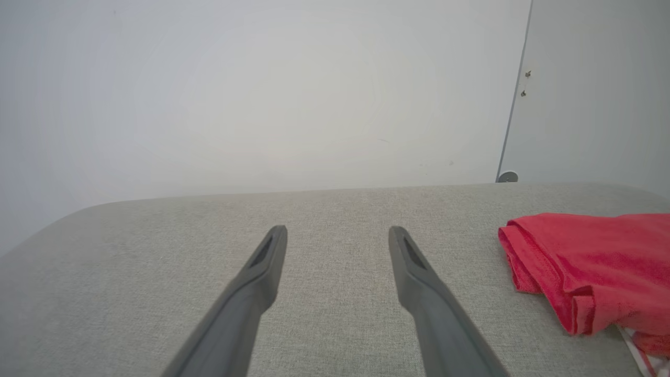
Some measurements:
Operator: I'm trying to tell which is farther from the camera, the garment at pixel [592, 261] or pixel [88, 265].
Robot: Pixel [88, 265].
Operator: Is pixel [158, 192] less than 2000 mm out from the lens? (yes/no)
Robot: yes
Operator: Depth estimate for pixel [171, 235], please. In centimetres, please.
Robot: Somewhere near 35.9 cm.
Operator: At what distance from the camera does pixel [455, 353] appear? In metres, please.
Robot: Its depth is about 0.059 m.
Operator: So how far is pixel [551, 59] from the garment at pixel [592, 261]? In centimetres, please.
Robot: Somewhere around 44.0 cm.
